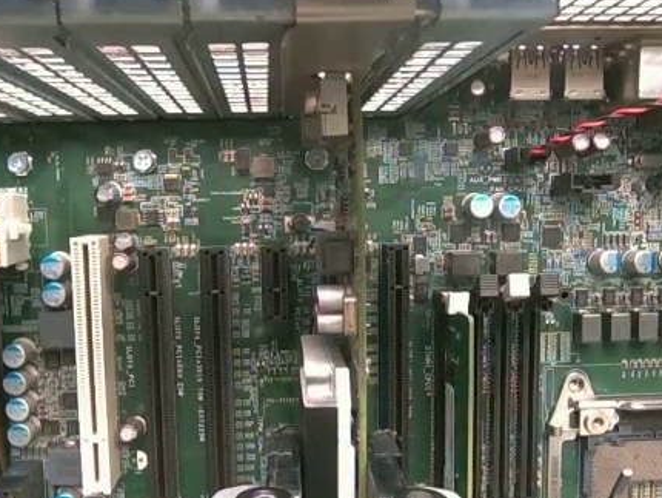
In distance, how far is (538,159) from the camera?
19.9 centimetres

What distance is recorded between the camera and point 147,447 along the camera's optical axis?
209 mm

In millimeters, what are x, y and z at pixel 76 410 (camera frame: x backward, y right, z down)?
(-206, -89, 57)

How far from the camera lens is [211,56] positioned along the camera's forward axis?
0.394 ft

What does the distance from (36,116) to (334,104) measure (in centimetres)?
10.4

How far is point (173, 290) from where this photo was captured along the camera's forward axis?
0.21 m

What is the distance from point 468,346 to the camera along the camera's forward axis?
0.19m

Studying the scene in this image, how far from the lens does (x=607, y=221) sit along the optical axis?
22.1cm

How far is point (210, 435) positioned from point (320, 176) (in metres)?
0.10

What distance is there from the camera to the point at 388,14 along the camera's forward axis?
0.328 ft

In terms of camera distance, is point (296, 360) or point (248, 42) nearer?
point (248, 42)

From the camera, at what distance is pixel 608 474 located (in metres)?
0.23

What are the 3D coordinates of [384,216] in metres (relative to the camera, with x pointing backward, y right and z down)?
(-0.213, 0.018, -0.011)

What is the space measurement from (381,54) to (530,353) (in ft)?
0.44

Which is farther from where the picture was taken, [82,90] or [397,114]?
[397,114]

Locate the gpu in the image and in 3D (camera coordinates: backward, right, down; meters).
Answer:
[328, 397], at (-0.149, -0.001, 0.036)

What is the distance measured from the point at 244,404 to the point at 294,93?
0.11m

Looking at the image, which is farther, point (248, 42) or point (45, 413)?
point (45, 413)

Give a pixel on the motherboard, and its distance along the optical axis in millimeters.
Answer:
(193,188), 206 millimeters
